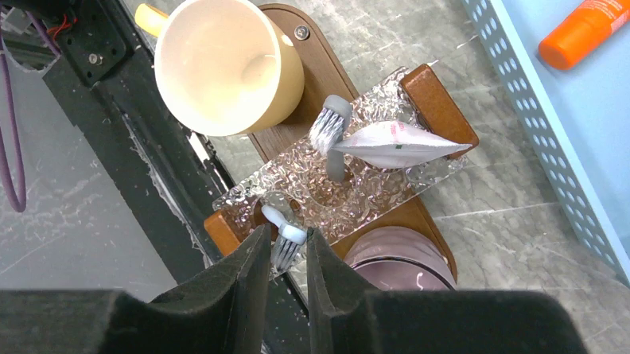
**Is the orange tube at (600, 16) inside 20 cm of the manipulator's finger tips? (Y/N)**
N

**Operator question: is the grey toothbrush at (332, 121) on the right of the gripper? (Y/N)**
Y

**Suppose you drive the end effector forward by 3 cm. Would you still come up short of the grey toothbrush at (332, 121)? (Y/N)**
N

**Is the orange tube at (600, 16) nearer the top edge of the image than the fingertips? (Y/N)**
Y

